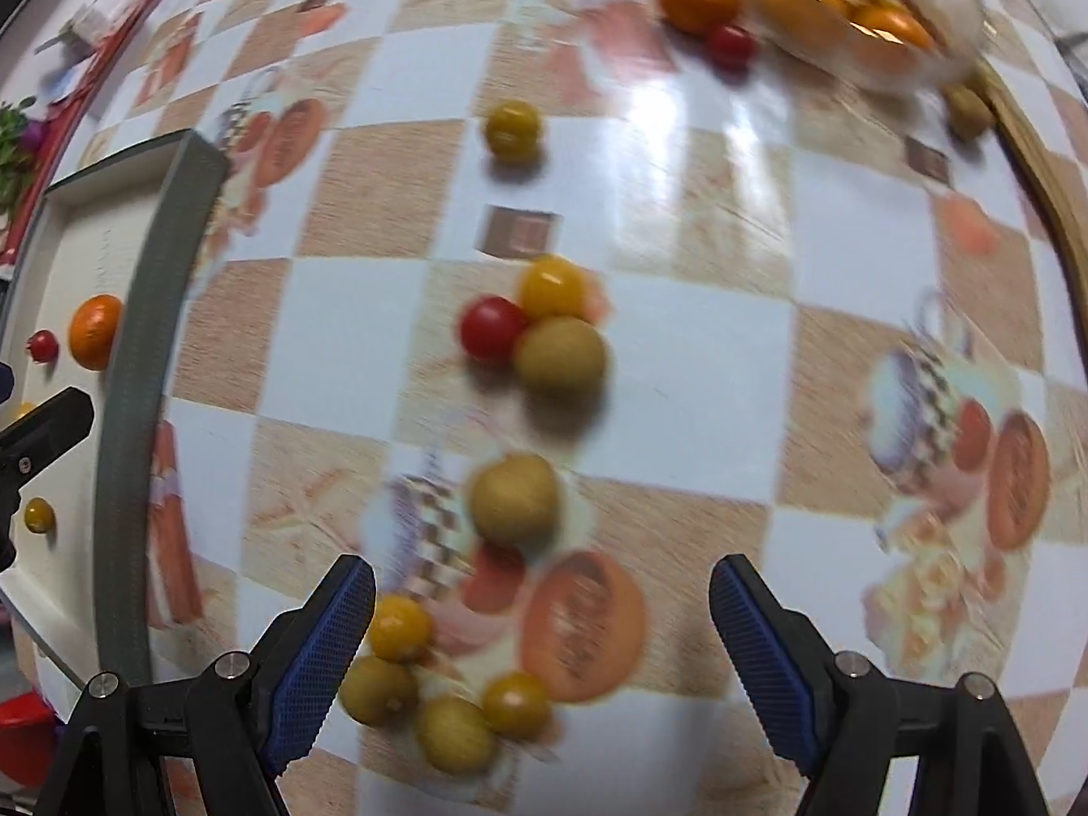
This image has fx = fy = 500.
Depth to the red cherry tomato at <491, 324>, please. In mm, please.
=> 145 millimeters
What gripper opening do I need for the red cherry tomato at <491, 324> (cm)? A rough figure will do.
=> 2 centimeters
